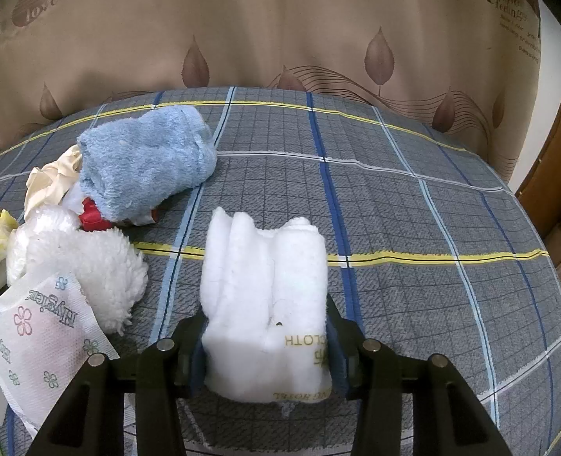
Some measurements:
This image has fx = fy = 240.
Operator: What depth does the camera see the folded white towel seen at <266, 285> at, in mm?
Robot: 97 millimetres.
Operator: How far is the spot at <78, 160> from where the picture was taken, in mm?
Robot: 151 millimetres.
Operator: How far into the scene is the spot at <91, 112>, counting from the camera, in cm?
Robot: 26.0 centimetres.
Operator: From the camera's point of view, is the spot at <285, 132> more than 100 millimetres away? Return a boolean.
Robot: True
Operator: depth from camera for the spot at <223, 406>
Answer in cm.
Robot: 8.5 centimetres.
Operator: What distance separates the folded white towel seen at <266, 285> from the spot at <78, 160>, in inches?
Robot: 7.8 inches.
